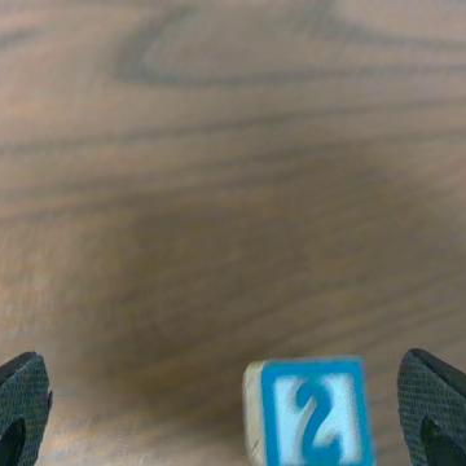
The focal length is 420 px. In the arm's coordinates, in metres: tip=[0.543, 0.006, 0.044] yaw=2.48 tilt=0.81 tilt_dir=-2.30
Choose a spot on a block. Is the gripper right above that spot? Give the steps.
Block: pixel (306, 403)
Where the gripper would land: (207, 389)
Error right in the image ≈ 0.026 m
Error up in the image ≈ -0.004 m
Image right, in the arm's axes = (cos(yaw), sin(yaw)) = (cos(2.48), sin(2.48)) = (-0.789, 0.614)
Image up, in the arm's axes = (-sin(yaw), cos(yaw)) = (-0.614, -0.789)
Move = error right × image right + error up × image up = 0.026 × (-0.789, 0.614) + (-0.004) × (-0.614, -0.789) = (-0.018, 0.019) m
Goal = tip + move = (0.543, 0.006) + (-0.018, 0.019) = (0.525, 0.025) m
Length of the move = √((-0.018)² + 0.019²) = 0.026 m
Lined up (within 0.02 m)? 0.026 ≥ 0.02, so no
